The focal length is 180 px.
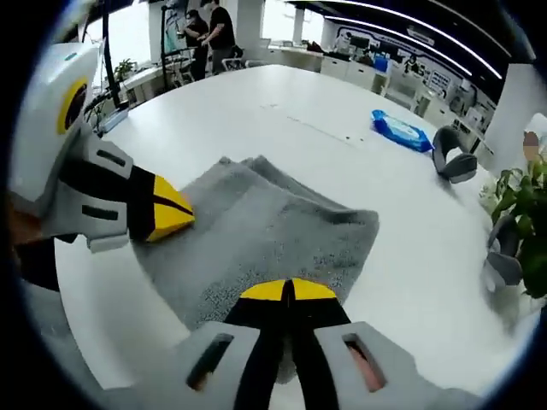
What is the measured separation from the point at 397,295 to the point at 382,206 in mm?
125

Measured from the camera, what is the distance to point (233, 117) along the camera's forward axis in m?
0.354

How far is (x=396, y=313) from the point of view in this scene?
0.441ft

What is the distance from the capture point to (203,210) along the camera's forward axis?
6.87 inches

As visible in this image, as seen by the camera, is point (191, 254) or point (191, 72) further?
point (191, 72)

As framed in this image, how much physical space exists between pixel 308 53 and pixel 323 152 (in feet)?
9.739

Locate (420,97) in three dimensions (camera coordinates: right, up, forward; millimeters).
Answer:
(1787, 1322, 1567)

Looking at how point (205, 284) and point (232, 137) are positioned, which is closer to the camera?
point (205, 284)

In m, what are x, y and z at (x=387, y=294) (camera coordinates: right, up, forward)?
(0.111, -0.102, 0.149)

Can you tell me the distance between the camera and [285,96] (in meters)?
0.461

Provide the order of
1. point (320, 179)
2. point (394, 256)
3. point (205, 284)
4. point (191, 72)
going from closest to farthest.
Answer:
point (205, 284) → point (394, 256) → point (320, 179) → point (191, 72)

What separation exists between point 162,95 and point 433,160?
0.928 meters

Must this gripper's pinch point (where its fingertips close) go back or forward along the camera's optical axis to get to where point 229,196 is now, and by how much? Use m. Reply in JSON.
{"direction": "forward", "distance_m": 0.053}

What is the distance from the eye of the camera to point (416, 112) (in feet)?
5.626

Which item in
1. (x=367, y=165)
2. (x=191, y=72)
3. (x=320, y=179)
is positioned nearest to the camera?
(x=320, y=179)

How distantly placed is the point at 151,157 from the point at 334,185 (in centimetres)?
31.2

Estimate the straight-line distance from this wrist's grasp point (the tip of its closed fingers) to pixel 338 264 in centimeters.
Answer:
3.2

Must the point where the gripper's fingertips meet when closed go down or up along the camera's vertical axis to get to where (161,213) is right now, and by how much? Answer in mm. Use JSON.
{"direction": "up", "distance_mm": 44}

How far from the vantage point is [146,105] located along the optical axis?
0.441 m

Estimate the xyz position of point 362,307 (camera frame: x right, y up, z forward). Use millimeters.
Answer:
(78, -107, 141)

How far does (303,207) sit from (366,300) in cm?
11.5

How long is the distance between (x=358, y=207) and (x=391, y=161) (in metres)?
0.168

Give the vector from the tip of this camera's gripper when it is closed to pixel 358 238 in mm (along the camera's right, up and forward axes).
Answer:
(52, 22, 13)

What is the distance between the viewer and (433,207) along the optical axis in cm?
23.9

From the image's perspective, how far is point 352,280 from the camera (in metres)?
0.126

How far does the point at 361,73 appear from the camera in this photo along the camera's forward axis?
1.822m
